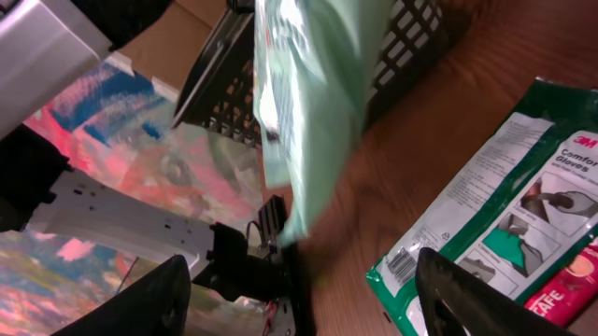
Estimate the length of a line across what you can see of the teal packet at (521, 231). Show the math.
Physical size ≈ 12.7 cm
Edge pixels: (457, 175), (562, 267)
Size in the image = √((562 - 457)² + (267 - 175)²) = 140 px
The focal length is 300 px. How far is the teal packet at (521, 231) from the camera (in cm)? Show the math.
Distance from the camera = focal length × physical size / size in the image = 300 × 12.7 / 140 = 27.2 cm
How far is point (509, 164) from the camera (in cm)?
30.2
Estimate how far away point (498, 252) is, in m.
0.27
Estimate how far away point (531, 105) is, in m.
0.32
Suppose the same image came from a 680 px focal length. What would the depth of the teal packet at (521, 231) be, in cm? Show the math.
Distance from the camera = focal length × physical size / size in the image = 680 × 12.7 / 140 = 61.7 cm
